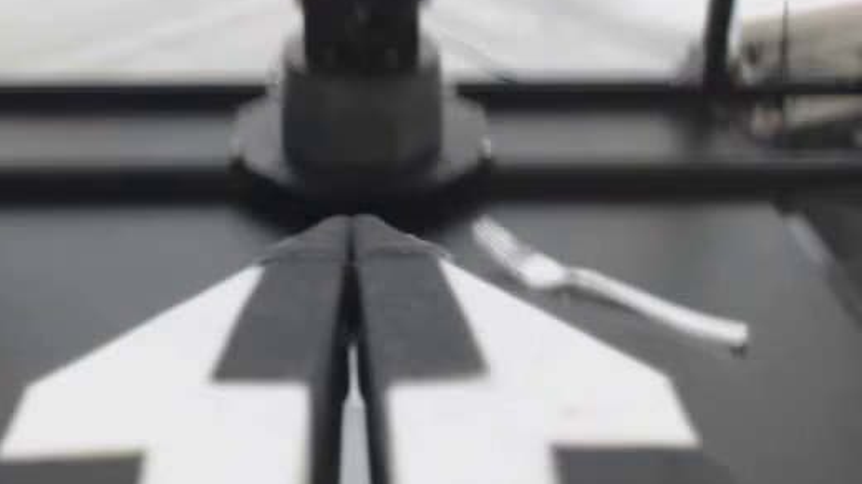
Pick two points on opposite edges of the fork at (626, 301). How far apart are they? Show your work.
True span ≈ 18.4 cm
Edges: (476, 239), (742, 349)
Span in the image = √((742 - 476)² + (349 - 239)²) = 288 px
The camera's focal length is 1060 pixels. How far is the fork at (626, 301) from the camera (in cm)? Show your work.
Depth = focal length × true span / span in the image = 1060 × 18.4 / 288 = 67.7 cm
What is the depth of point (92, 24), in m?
1.03
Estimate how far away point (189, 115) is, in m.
0.90
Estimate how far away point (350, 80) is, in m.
0.70
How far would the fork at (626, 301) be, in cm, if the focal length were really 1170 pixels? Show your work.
Depth = focal length × true span / span in the image = 1170 × 18.4 / 288 = 74.8 cm
